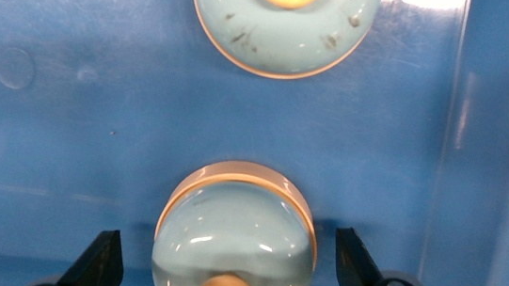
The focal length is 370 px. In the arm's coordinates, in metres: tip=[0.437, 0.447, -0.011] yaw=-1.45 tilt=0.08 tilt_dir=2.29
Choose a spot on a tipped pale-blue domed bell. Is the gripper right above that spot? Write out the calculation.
Tipped pale-blue domed bell: pixel (231, 238)
Spot straight below the gripper: (228, 235)
Error right in the picture ≈ 0.007 m
Error up in the picture ≈ 0.023 m
Picture right, in the arm's axes = (cos(yaw), sin(yaw)) = (cos(-1.45), sin(-1.45)) = (0.121, -0.993)
Picture up, in the arm's axes = (-sin(yaw), cos(yaw)) = (0.993, 0.121)
Move = error right × picture right + error up × picture up = 0.007 × (0.121, -0.993) + 0.023 × (0.993, 0.121) = (0.024, -0.004) m
Goal = tip + move = (0.437, 0.447) + (0.024, -0.004) = (0.461, 0.443) m
Distance to move = √(0.024² + (-0.004)²) = 0.024 m
Lined up (within 0.02 m)? 0.024 ≥ 0.02, so no
